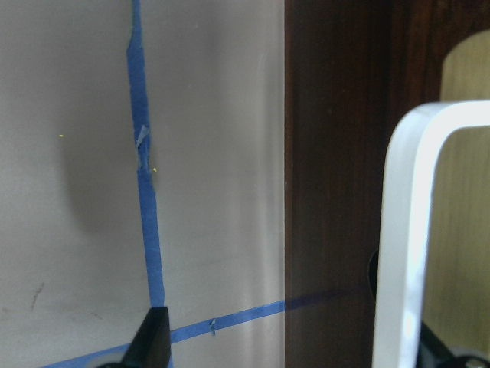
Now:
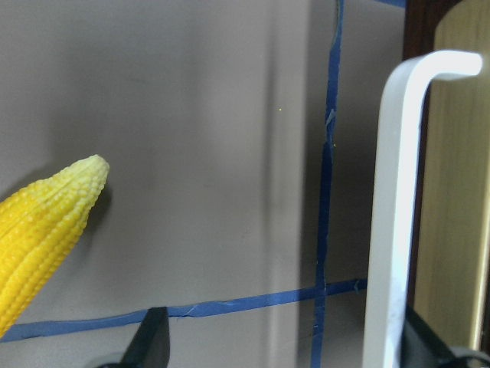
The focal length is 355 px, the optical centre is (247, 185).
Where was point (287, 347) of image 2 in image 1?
out of view
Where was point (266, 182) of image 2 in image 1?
[57, 228]
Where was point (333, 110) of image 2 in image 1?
[144, 126]
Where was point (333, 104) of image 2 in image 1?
[143, 119]
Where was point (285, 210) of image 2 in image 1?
[94, 257]
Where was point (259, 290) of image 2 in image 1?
[74, 353]
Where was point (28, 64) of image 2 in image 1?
out of view
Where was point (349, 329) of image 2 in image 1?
out of view
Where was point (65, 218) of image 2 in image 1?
out of view
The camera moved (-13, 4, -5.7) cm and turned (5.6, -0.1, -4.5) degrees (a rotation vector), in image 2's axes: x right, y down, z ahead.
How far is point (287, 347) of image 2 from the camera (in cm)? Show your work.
Match in image 1: out of view, so can't triangulate
Depth ≈ 29.2 cm
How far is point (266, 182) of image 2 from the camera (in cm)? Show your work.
Match in image 1: (57, 228)
Lens distortion: small
Corrected for the turn = (57, 228) rotated by (-5.6, 0.1, 4.5) degrees = (51, 248)
Parallax in x = 51 − 266 = -215 px
Pixels from centre = 51 − 247 = -196 px
Depth = (focal length × move right − pixels from centre × move ahead) ÷ parallax = (355 × (-13) − (-196) × (-5.7)) ÷ (-215) = (-4615 − 1117.2) ÷ (-215) = -5732.2 ÷ (-215) = 26.7 cm
